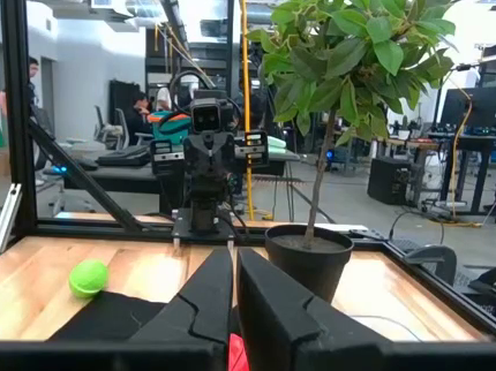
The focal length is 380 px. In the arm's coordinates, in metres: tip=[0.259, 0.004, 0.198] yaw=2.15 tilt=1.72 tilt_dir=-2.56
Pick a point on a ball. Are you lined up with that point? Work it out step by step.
Ball: at (88, 275)
Going straight down, the gripper lands: below the picture
Error right in the picture ~ -0.156 m
Error up in the picture ~ 0.377 m
Picture right, in the arm's axes = (cos(yaw), sin(yaw)) = (cos(2.15), sin(2.15)) = (-0.547, 0.837)
Picture up, in the arm's axes = (-sin(yaw), cos(yaw)) = (-0.837, -0.547)
Move = error right * picture right + error up * picture up = -0.156 * (-0.547, 0.837) + 0.377 * (-0.837, -0.547) = (-0.230, -0.337) m
Target = tip + move = (0.259, 0.004) + (-0.230, -0.337) = (0.029, -0.333) m
Distance to move = sqrt((-0.230)**2 + (-0.337)**2) = 0.408 m
Lined up (within 0.02 m)? 0.408 >= 0.02, so no
